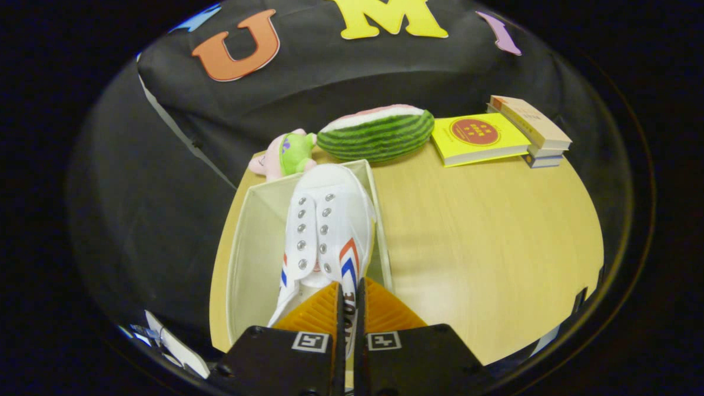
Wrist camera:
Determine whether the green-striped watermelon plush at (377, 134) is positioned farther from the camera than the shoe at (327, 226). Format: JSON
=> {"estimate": true}
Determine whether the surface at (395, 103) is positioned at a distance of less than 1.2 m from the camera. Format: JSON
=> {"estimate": true}
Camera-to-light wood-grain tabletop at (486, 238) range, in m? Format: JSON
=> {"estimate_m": 0.285}
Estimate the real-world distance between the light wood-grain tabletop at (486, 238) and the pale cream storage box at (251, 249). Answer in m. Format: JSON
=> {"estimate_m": 0.402}
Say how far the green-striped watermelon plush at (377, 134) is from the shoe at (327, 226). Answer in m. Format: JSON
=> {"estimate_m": 0.300}
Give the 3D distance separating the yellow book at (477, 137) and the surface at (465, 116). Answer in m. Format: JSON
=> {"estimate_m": 0.133}
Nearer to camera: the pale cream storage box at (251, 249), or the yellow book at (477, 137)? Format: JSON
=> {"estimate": "pale cream storage box"}
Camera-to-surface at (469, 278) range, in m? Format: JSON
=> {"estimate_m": 0.247}
